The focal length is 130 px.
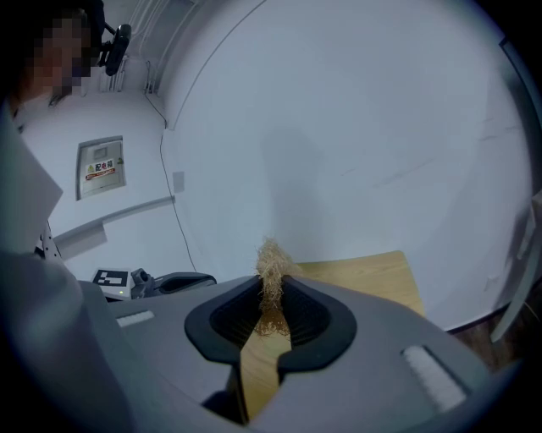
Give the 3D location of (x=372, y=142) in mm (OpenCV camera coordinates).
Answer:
(284, -200, 281)

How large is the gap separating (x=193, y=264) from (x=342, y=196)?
125.6 cm

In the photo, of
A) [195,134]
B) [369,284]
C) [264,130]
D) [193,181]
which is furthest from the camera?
[193,181]

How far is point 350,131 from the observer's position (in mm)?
305

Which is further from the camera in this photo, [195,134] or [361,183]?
[195,134]

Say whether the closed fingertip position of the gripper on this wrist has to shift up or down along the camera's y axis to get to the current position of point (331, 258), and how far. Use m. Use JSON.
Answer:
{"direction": "down", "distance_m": 0.128}

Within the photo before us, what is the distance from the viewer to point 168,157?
0.950 m

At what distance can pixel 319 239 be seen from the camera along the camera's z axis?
47.2 centimetres

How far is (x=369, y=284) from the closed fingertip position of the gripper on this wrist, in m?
0.348

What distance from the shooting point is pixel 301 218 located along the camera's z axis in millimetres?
489

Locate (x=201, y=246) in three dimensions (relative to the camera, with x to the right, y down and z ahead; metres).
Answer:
(-0.681, 0.324, 1.121)

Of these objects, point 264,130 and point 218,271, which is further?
point 218,271

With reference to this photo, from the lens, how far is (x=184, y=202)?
1.077m

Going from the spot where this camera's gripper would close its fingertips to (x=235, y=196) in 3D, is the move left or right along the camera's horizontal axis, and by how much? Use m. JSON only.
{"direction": "left", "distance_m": 0.189}

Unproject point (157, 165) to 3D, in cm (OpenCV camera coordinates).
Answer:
(-106.0, -44.3, 91.8)

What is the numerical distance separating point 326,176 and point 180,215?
3.978ft

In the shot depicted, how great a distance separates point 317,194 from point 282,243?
27.4 cm

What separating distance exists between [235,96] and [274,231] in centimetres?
66.6

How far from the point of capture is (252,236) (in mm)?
672

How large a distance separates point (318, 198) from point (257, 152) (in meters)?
0.311

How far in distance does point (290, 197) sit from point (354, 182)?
0.233 metres

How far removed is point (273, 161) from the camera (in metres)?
0.478

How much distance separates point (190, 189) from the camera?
3.125ft

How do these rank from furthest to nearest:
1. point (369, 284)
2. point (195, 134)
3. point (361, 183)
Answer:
1. point (195, 134)
2. point (361, 183)
3. point (369, 284)

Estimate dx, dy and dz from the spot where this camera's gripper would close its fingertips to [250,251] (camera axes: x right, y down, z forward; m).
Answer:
(-0.121, 0.175, 0.624)

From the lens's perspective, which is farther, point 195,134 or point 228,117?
point 195,134

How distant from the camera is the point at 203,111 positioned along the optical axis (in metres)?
0.613
